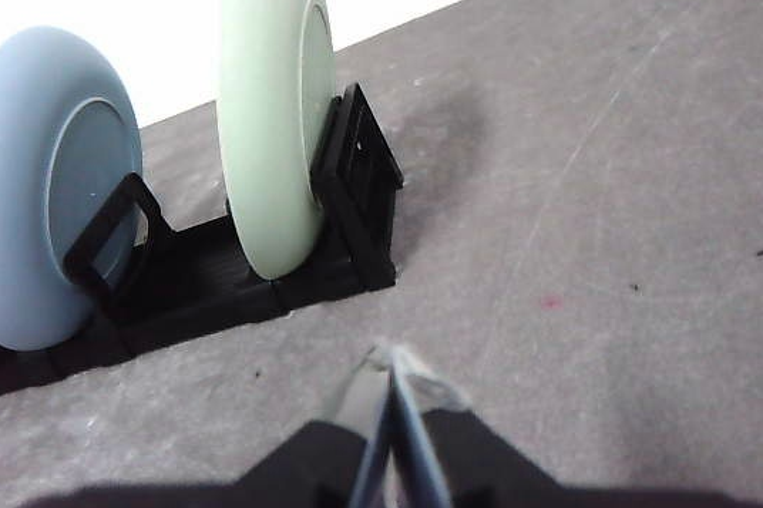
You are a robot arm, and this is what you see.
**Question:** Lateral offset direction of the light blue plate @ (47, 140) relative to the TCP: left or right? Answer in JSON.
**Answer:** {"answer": "left"}

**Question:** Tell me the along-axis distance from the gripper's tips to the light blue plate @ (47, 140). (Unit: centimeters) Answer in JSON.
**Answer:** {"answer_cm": 22.1}

